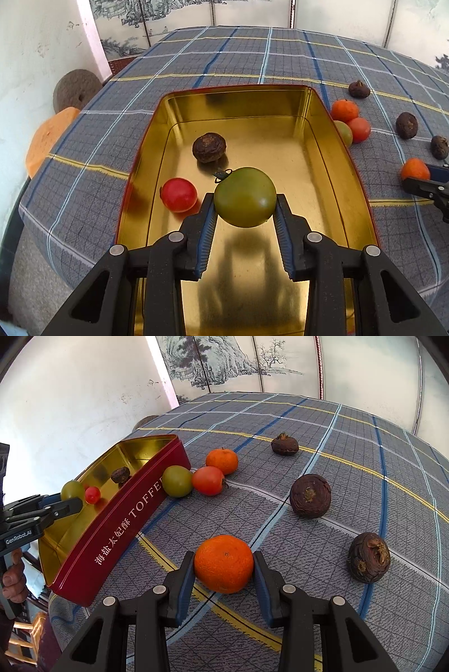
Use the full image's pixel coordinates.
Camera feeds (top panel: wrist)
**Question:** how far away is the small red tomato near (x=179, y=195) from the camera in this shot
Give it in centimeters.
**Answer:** 15.6

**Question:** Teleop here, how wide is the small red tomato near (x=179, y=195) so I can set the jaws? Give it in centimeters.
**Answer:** 3.1

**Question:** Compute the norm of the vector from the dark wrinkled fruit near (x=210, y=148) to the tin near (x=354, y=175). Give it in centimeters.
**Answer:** 13.3

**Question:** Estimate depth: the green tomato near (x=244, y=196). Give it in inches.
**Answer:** 3.9

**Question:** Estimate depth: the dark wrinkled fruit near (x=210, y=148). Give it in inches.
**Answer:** 7.6

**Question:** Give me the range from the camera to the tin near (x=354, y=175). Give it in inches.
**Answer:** 5.4

